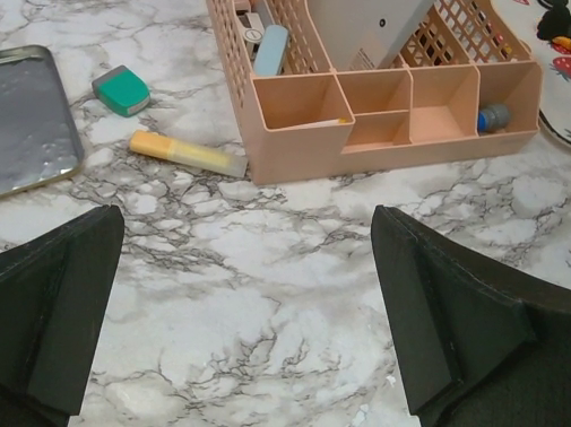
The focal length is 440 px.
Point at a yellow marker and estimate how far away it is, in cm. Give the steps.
Location: (145, 144)
Edges: (131, 139), (246, 168)
Apparent span = √((246 - 131)² + (168 - 139)²) = 119 px
Actual span ≈ 11.6 cm
Distance from the camera = focal length × actual span / apparent span = 440 × 11.6 / 119 = 42.9 cm
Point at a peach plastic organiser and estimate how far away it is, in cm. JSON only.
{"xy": [432, 83], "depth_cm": 47.3}
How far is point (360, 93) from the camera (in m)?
0.46
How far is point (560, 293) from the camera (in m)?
0.08
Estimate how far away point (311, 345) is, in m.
0.36
